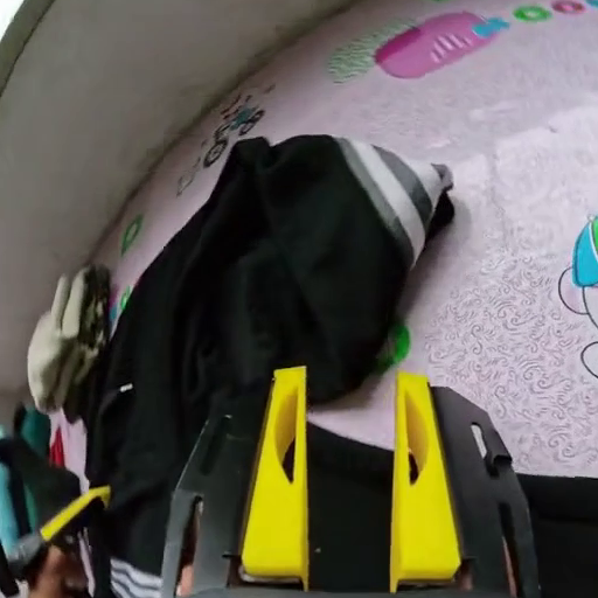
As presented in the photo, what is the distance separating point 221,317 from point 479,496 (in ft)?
0.849

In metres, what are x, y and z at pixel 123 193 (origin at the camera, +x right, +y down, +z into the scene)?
(-0.397, -0.249, 0.685)

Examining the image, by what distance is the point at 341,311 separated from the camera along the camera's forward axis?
7.51 inches

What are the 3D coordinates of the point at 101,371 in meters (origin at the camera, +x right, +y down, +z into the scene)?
(-0.312, 0.098, 0.457)

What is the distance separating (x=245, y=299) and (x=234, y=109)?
15.17 inches

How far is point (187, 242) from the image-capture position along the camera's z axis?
374mm

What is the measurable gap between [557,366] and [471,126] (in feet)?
0.603

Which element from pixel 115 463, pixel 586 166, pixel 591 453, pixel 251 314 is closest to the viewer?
pixel 591 453

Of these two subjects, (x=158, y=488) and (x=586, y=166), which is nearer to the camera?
(x=586, y=166)

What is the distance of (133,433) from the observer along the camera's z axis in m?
0.348

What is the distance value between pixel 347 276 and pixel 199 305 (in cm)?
15.9

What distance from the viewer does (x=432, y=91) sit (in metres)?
0.246

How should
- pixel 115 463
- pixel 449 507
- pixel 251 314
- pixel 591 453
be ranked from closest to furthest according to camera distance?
pixel 449 507
pixel 591 453
pixel 251 314
pixel 115 463

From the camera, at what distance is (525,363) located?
138 mm

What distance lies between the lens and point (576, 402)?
0.114 meters

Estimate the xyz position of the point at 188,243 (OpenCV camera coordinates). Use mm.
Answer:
(-126, -66, 370)

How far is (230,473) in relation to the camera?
0.071 meters

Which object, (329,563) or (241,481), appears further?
(329,563)

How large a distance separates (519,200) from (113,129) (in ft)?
2.269

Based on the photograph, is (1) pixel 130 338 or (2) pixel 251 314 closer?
(2) pixel 251 314

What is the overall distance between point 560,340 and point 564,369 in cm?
1.6

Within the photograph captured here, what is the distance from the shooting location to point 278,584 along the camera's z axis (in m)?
0.048

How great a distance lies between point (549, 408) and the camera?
0.400ft
